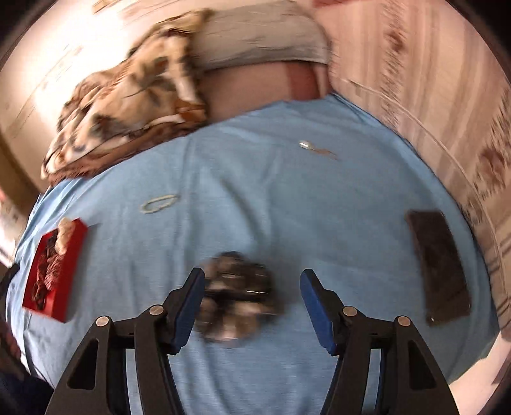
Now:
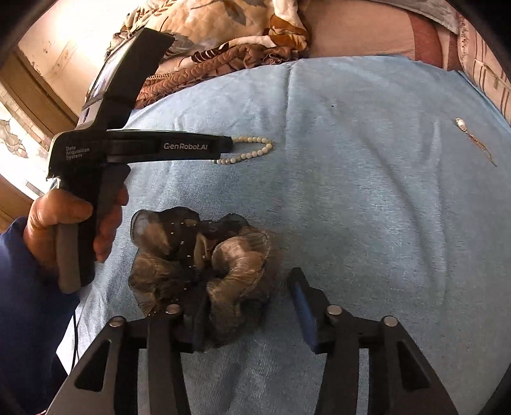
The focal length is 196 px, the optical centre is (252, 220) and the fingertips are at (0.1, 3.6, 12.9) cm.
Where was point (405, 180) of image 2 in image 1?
[247, 199]
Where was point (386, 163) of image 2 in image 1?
[237, 192]
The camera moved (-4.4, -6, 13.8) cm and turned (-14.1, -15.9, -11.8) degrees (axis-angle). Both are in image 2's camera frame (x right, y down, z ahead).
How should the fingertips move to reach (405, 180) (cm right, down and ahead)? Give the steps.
Same point in image 1: (247, 199)
Lens distortion: too large to triangulate
Estimated depth ≈ 12.3 cm
Right of the camera ≈ 12.6 cm
Down from the camera ≈ -3.3 cm
Offset = (right, down, depth) - fingertips = (12.6, -3.3, 12.3) - (0.1, 3.6, 12.9) = (12.5, -6.9, -0.6) cm
Between the fingers? no
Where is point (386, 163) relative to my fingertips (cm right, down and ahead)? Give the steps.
Same point in image 1: (237, 192)
Lens distortion: too large to triangulate
Estimated depth ≈ 13.5 cm
Right of the camera ≈ 11.5 cm
Down from the camera ≈ -4.9 cm
Offset = (right, down, depth) - fingertips = (11.5, -4.9, 13.5) - (0.1, 3.6, 12.9) = (11.4, -8.5, 0.6) cm
Between the fingers? no
